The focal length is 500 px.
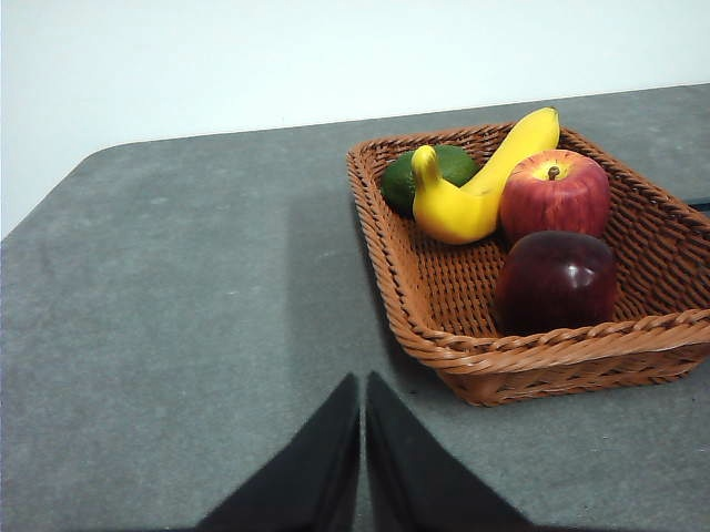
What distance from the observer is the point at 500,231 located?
390 millimetres

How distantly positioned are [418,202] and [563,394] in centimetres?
14.5

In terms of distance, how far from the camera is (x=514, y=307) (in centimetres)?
27.1

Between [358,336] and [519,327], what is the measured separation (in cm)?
9.8

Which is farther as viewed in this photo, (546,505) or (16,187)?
(16,187)

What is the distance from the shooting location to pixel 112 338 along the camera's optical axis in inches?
13.09

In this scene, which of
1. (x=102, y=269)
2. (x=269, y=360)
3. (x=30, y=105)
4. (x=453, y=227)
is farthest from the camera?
(x=30, y=105)

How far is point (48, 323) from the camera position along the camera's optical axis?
1.152 feet

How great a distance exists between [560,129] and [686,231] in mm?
170

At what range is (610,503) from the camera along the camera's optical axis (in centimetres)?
21.7

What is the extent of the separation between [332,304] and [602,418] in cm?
17.7

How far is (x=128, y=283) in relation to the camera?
38.8 centimetres

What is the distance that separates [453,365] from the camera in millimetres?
213

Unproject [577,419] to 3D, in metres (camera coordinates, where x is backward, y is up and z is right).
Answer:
(-0.255, -0.077, 0.108)

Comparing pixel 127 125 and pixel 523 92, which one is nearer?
pixel 127 125

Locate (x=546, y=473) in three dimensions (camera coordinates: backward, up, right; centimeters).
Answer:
(-23.1, -9.5, 8.3)

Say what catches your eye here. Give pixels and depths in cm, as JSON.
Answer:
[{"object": "red apple", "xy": [555, 194], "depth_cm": 31.6}, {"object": "yellow banana", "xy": [477, 187], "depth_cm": 36.9}, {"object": "dark maroon plum", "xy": [555, 279], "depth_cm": 25.5}, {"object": "green fruit", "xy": [454, 164], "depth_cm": 40.2}, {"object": "wicker basket", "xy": [422, 321], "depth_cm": 23.1}]

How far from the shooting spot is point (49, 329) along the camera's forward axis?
0.345 meters
